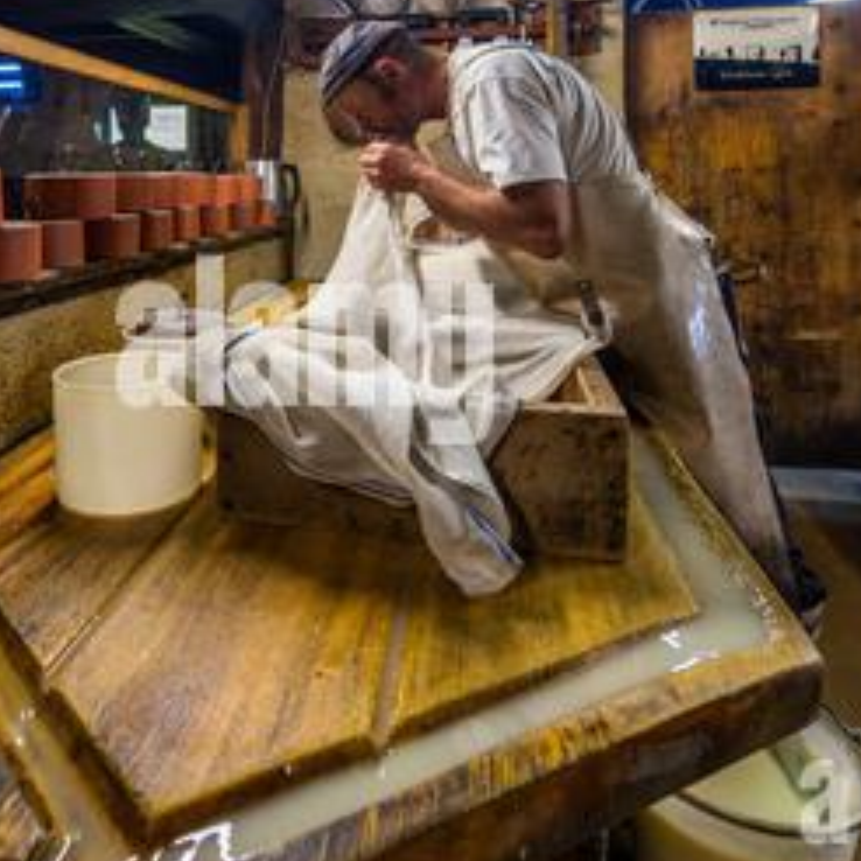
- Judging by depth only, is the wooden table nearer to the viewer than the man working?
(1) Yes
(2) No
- (1)
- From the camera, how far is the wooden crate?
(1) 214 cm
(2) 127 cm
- (2)
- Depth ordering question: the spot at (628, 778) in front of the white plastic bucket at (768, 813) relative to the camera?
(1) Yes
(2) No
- (1)
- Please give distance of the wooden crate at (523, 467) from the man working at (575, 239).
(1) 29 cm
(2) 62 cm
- (2)
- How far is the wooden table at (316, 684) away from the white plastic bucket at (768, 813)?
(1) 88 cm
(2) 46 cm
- (1)
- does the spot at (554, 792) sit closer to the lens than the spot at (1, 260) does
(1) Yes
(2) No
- (1)
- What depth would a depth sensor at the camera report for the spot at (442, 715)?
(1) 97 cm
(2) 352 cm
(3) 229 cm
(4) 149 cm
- (1)
